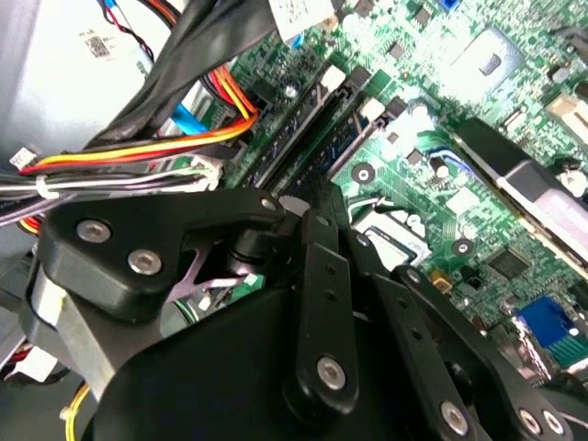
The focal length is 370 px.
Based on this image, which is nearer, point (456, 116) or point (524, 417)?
point (524, 417)

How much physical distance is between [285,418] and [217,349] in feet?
0.06

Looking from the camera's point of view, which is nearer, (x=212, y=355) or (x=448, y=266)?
(x=212, y=355)

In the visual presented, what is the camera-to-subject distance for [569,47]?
0.15 metres

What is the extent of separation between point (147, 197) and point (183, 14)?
1.99 inches

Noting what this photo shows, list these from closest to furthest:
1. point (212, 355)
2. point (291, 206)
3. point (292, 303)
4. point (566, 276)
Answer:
point (212, 355), point (292, 303), point (291, 206), point (566, 276)

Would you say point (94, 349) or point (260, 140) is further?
point (260, 140)

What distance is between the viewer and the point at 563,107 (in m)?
0.15

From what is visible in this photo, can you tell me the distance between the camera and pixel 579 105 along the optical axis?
0.478ft

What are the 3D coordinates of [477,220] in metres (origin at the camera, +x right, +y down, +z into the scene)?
(0.100, 0.002, 0.196)

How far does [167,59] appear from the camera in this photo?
0.10m

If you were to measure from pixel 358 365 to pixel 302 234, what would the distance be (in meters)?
0.04

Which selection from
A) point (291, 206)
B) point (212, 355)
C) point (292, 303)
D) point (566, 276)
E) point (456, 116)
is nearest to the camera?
point (212, 355)

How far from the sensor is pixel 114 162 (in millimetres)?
128

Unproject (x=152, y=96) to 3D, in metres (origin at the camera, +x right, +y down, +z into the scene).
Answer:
(-0.044, -0.038, 0.114)

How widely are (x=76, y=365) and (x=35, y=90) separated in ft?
0.56

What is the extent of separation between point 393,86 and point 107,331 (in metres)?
0.14

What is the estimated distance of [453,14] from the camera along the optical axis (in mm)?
144

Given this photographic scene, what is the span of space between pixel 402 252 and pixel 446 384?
0.437 feet

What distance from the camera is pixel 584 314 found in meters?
0.21

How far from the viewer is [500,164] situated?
0.11 meters

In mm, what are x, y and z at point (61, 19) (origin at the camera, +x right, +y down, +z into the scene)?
(-109, -93, 169)

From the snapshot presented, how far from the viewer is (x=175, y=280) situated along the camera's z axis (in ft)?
0.25
